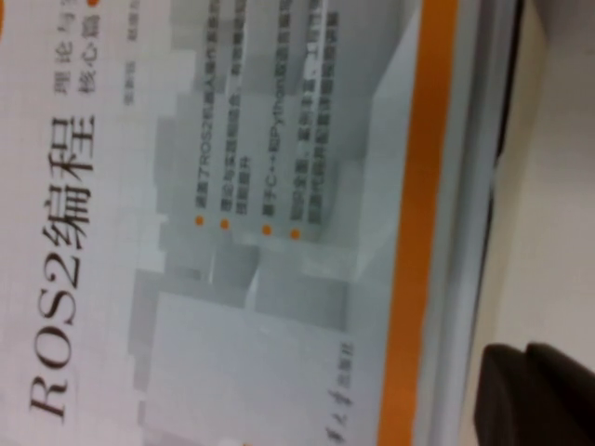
Depth to point column 570, row 372, please. (in mm) Number only.
101
Depth to point column 493, row 428, please. (in mm) Number only.
106
Depth to point column 501, row 366, please. (in mm) Number only.
105
